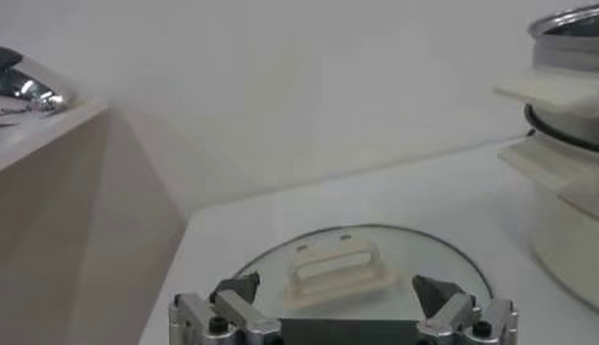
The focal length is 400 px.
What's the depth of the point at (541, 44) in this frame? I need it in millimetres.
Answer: 291 mm
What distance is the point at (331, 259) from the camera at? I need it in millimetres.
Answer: 364 mm
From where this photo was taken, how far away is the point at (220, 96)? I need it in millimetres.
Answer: 608 mm
